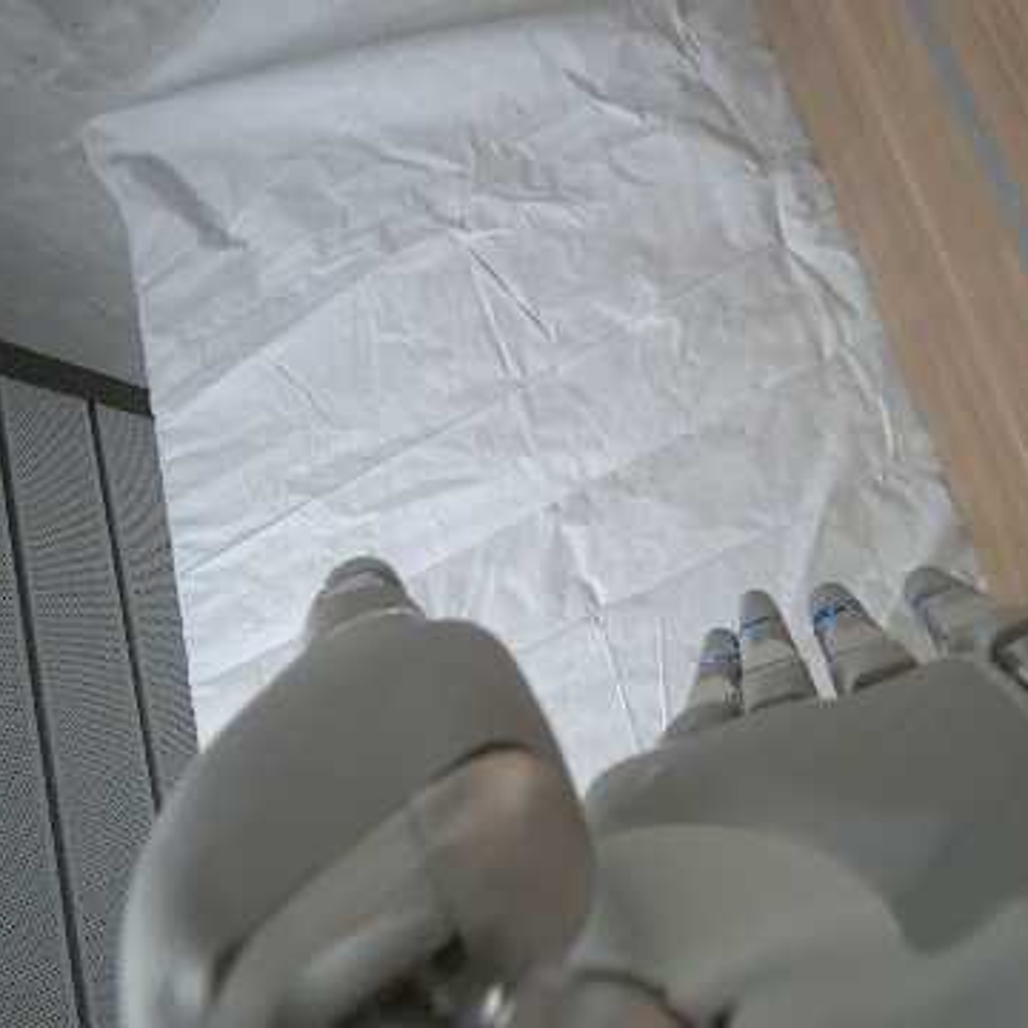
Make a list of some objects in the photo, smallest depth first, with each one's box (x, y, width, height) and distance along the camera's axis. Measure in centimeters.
white crinkled sheet: [80, 0, 899, 782]; 65.5 cm
gray perforated metal panel: [0, 383, 154, 642]; 126.8 cm
gray perforated metal panel: [94, 408, 103, 389]; 158.5 cm

